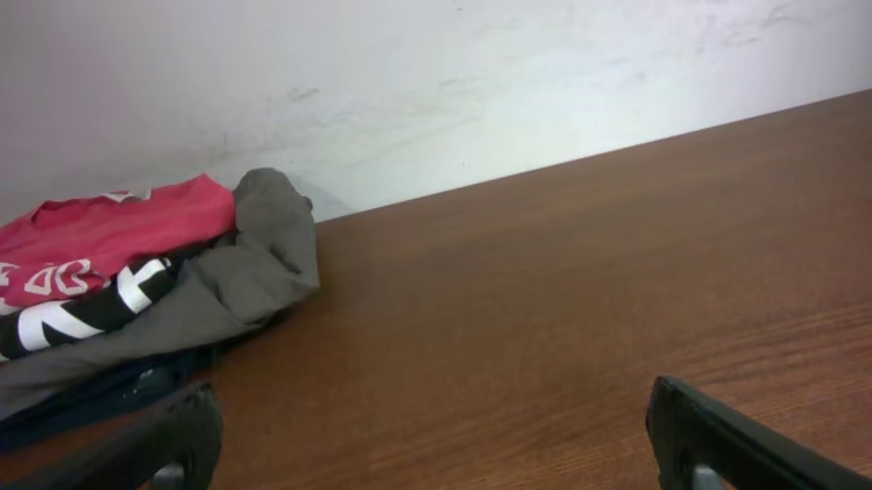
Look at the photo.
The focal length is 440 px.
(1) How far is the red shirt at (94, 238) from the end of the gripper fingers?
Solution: 42.4 centimetres
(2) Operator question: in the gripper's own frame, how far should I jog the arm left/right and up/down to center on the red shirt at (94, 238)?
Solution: 30.4 centimetres to the left; 9.3 centimetres down
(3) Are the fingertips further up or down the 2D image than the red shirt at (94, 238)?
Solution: down
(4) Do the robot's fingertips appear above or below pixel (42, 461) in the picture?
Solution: above
